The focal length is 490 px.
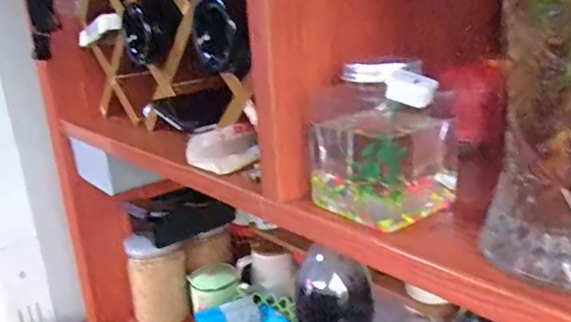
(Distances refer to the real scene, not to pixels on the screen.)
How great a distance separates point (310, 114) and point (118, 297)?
2.769ft

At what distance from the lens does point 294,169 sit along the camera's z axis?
1.308 feet

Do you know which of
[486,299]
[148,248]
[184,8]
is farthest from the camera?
[148,248]

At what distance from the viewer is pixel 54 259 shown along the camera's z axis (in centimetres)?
177.8

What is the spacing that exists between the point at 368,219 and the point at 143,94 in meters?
0.522

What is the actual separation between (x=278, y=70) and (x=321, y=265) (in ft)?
0.808

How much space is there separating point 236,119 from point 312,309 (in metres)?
0.223

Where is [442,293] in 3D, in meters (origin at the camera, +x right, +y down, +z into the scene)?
(0.090, 0.076, 0.284)

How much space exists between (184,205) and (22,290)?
1.243 meters

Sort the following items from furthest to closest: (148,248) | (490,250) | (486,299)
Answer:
(148,248) → (490,250) → (486,299)

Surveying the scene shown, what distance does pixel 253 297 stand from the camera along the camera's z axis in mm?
812

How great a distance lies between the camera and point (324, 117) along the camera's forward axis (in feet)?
1.228

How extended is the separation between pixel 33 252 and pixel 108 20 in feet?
4.634

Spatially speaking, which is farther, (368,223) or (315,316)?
(315,316)

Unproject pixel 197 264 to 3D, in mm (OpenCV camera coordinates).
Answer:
(-159, 185, 887)

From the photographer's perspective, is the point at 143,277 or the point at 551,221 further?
the point at 143,277

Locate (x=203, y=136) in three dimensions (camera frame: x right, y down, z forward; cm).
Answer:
(-8.0, -2.4, 48.1)

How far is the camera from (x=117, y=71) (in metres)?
0.689

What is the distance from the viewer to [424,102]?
0.296 meters

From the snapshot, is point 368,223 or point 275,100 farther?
point 275,100

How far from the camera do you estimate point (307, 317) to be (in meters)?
0.548

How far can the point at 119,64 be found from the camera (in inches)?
26.57

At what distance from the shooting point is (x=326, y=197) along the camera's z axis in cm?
37.5
